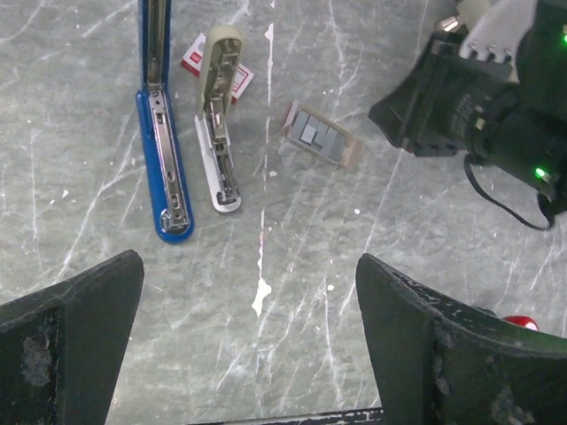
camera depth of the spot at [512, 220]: 55.6cm
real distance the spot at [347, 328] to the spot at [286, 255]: 11.0cm
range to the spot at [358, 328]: 43.9cm
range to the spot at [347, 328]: 43.4cm
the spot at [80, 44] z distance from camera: 35.5cm
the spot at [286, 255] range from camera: 41.5cm
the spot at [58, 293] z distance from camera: 9.4cm
